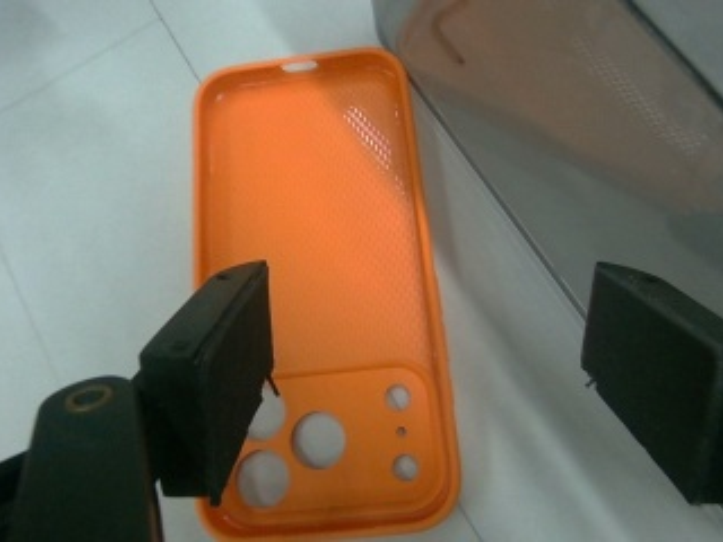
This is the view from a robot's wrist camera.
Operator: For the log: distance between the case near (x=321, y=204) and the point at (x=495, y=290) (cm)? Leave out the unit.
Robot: 6.4
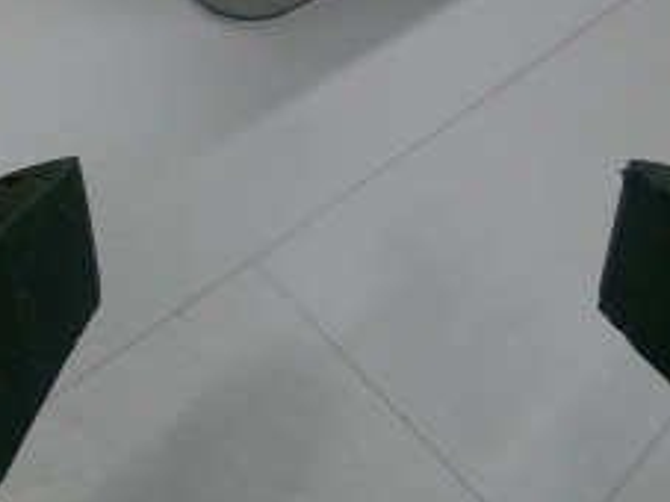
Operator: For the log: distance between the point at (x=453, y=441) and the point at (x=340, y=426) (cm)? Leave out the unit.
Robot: 2.5
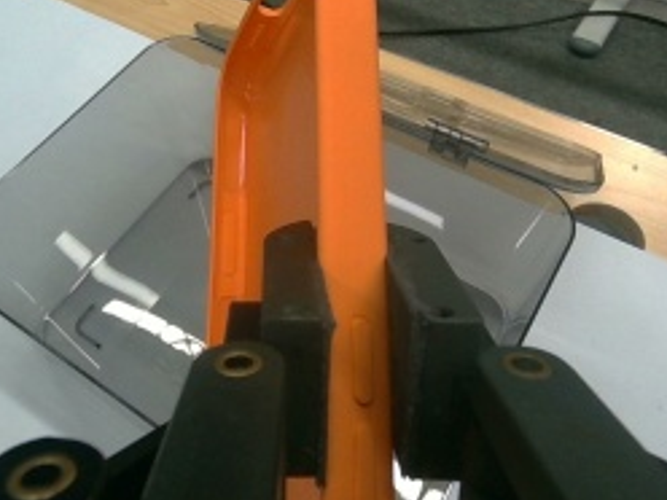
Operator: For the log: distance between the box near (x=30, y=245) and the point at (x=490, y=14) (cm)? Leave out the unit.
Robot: 140.8
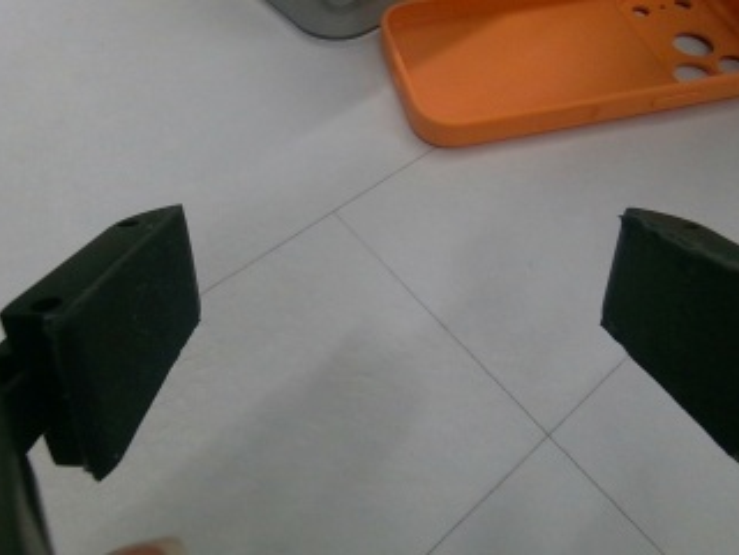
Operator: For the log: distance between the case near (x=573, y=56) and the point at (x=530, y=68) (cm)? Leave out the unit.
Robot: 2.1
